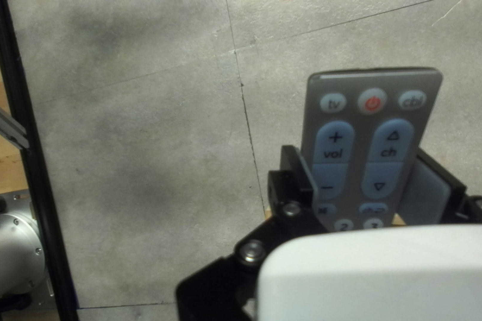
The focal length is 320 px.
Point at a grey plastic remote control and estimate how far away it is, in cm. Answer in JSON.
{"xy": [368, 105], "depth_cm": 12.3}
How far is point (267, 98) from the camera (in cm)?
37.2
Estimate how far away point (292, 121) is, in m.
0.37
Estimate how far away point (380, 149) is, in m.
0.13
